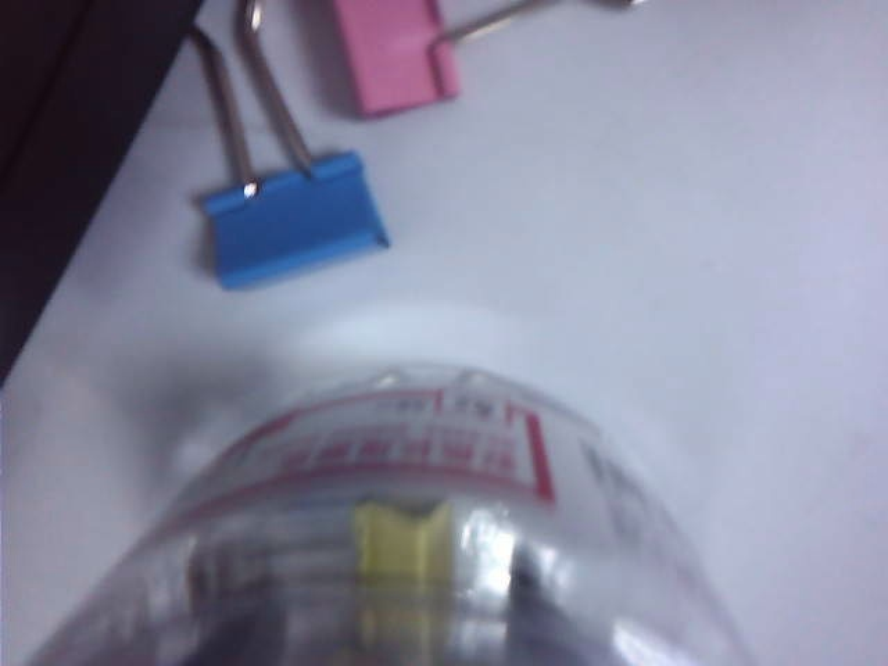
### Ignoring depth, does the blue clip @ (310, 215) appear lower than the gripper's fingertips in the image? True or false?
false

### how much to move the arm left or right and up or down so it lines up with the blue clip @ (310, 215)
0.5in to the left; 1.9in up

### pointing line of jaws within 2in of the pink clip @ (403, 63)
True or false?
false

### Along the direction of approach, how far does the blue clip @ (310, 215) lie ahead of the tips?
roughly 1.0in

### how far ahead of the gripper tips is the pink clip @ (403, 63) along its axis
roughly 1.1in

